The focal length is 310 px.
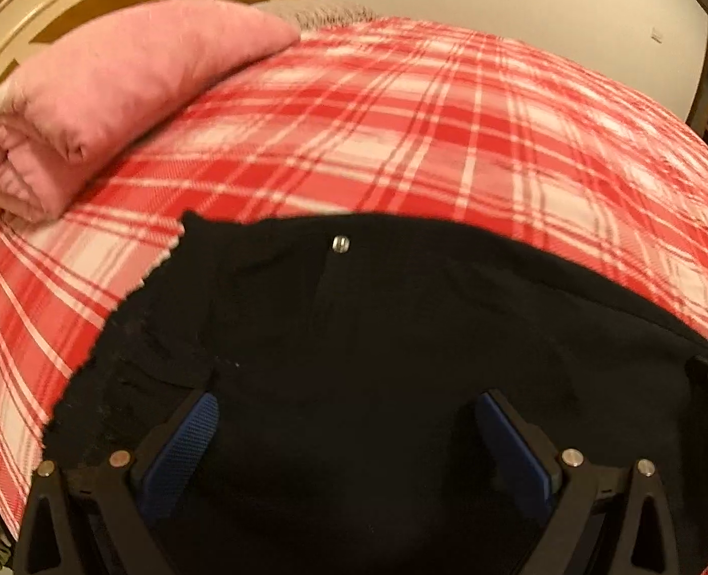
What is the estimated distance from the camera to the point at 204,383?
0.350ft

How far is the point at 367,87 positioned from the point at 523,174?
8.53 inches

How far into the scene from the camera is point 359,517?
0.276 feet

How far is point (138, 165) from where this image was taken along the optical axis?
0.25 meters

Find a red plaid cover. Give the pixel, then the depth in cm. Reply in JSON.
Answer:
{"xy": [405, 137], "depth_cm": 23.9}

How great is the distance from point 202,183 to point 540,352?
250 millimetres

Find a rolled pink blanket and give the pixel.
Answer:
(116, 91)

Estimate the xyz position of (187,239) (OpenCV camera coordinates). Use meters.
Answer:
(-0.093, -0.028, 0.153)

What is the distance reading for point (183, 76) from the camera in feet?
0.91

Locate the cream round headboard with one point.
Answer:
(10, 41)

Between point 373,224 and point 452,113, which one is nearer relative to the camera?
point 373,224

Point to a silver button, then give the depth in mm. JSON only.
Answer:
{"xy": [340, 244], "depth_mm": 147}

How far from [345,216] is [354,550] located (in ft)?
0.50

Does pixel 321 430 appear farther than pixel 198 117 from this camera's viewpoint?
No

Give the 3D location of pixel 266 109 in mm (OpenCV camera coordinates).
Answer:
(-94, -197, 290)

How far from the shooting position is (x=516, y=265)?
0.14 metres

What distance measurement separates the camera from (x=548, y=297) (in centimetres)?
13.5

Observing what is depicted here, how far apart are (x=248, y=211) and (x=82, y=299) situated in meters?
0.14

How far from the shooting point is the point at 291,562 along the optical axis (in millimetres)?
74

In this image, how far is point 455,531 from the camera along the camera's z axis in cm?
8.0

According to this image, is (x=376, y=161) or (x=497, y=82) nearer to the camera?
(x=376, y=161)
